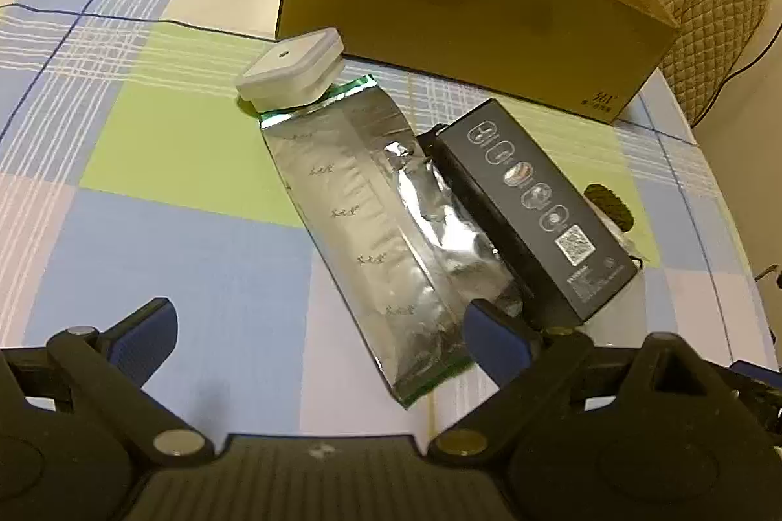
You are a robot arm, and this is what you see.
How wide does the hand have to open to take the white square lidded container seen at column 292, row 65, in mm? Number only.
74
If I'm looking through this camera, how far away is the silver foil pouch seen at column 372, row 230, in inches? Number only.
9.9
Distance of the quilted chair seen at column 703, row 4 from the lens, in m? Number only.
0.669
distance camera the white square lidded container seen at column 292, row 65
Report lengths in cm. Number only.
29.8
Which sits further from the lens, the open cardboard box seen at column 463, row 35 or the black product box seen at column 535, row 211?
open cardboard box
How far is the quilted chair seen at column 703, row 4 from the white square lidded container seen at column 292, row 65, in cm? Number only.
89.2
